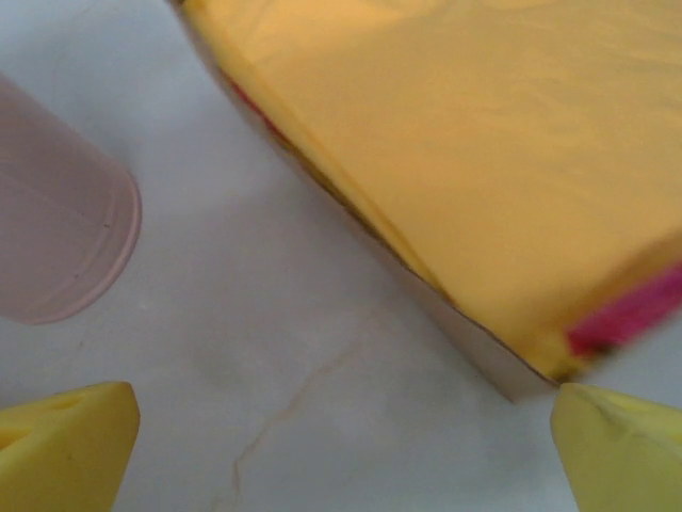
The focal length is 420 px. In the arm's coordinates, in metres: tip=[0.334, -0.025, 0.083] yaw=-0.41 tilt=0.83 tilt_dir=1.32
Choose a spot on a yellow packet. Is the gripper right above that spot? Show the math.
Yellow packet: at (480, 139)
Spot straight below the gripper: (374, 406)
Gap right in the image ≈ 0.039 m
Gap up in the image ≈ 0.080 m
Image right, in the arm's axes = (cos(yaw), sin(yaw)) = (cos(-0.41), sin(-0.41)) = (0.917, -0.399)
Image up, in the arm's axes = (-sin(yaw), cos(yaw)) = (0.399, 0.917)
Move = gap right · image right + gap up · image up = 0.039 · (0.917, -0.399) + 0.080 · (0.399, 0.917) = (0.068, 0.058) m
Goal = tip + move = (0.334, -0.025) + (0.068, 0.058) = (0.402, 0.033) m
Length of the move = √(0.068² + 0.058²) = 0.089 m
Lined up (within 0.02 m)? 0.089 ≥ 0.02, so no
